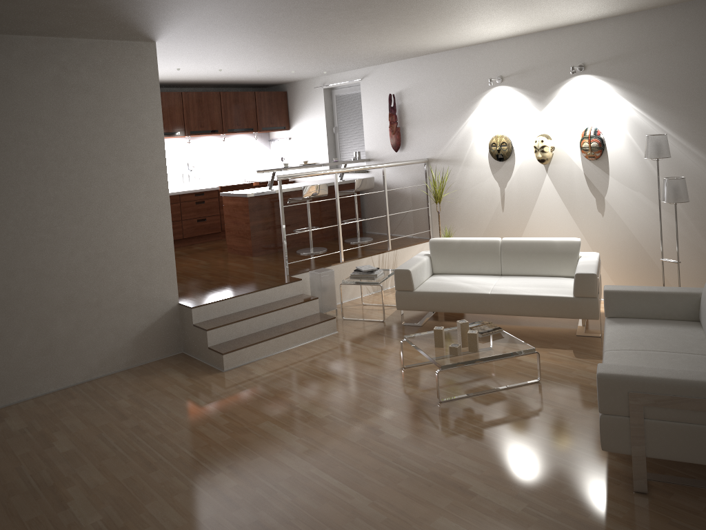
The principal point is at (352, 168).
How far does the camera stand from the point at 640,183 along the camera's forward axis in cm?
575

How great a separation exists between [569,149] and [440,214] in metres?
1.95

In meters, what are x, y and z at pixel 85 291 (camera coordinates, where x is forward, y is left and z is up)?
(4.95, 2.19, -1.01)

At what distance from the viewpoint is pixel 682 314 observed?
4.22 metres

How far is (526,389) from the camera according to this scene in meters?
4.18

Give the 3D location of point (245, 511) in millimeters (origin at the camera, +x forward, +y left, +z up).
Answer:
(3022, 540, -1717)

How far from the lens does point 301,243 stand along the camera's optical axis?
7.97 meters

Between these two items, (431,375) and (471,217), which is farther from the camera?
(471,217)

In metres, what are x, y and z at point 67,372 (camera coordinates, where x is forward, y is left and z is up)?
(4.85, 2.30, -1.64)

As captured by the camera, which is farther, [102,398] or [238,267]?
[238,267]

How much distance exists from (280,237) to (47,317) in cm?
336

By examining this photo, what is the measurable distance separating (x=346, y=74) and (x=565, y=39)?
3448mm

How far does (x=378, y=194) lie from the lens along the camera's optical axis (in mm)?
8484

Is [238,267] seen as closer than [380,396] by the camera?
No

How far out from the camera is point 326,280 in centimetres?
620

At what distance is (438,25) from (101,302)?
381cm

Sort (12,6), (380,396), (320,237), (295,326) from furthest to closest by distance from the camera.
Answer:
(320,237), (295,326), (380,396), (12,6)

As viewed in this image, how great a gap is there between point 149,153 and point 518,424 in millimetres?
3654

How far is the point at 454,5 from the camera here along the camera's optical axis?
4.75 metres

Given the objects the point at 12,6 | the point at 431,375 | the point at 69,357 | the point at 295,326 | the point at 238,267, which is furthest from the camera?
the point at 238,267

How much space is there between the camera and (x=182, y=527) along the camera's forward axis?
2932 millimetres

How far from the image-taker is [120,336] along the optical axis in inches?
202

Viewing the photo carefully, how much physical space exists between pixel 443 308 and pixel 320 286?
52.9 inches
